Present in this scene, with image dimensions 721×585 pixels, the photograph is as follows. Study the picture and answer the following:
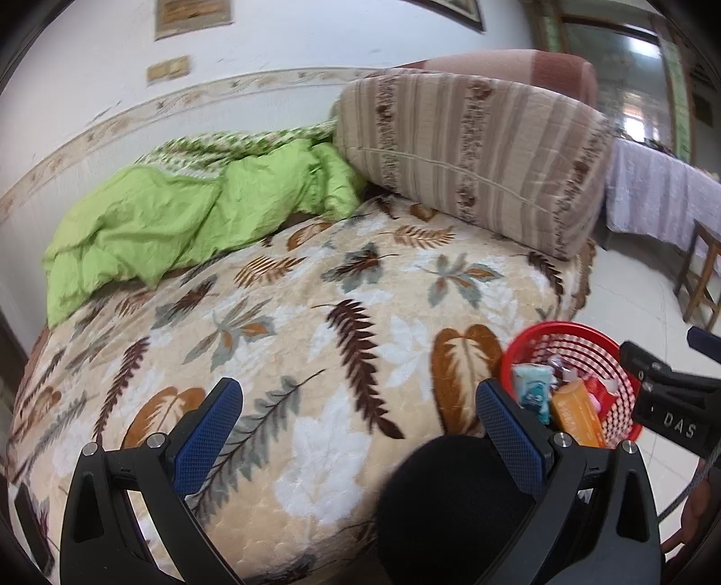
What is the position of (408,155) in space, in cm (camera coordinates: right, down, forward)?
(12.4, -37.3, 64.0)

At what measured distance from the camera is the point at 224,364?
33.6 cm

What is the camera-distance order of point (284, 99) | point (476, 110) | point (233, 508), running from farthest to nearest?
point (284, 99) > point (476, 110) > point (233, 508)

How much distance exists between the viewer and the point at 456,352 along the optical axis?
1.024 ft

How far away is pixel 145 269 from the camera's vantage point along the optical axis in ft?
1.719

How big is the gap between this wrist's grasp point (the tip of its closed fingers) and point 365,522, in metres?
0.166

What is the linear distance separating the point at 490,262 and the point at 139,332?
2.227ft

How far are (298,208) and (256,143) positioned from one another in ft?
0.952

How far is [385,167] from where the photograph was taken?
0.725 meters

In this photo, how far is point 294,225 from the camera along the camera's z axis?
0.773m

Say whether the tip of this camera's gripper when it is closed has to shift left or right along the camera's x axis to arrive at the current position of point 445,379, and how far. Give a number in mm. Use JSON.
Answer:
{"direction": "right", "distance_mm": 94}

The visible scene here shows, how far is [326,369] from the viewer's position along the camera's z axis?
1.021 feet

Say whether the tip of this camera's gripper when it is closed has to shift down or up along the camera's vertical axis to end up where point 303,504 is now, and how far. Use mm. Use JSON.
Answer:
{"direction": "down", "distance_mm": 142}

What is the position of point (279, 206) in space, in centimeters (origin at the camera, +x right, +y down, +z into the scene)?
(-22.4, -26.0, 71.7)

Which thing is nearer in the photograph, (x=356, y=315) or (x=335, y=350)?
(x=335, y=350)

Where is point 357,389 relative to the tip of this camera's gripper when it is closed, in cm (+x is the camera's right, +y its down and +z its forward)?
(-0.2, 5.9, 15.4)

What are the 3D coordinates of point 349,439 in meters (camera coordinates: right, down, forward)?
(-0.010, 0.132, 0.240)

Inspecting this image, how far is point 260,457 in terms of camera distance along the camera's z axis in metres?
0.221

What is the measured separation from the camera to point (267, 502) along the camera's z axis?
187 mm

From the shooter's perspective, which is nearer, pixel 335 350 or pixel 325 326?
pixel 335 350

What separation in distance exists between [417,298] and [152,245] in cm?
62.4

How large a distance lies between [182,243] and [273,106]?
0.701 metres

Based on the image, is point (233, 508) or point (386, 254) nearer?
point (233, 508)

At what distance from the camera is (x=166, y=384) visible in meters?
0.306

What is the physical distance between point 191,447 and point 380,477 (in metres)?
0.197

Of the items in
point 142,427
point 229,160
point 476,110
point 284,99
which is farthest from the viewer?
point 284,99

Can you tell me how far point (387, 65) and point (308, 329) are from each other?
144.5cm
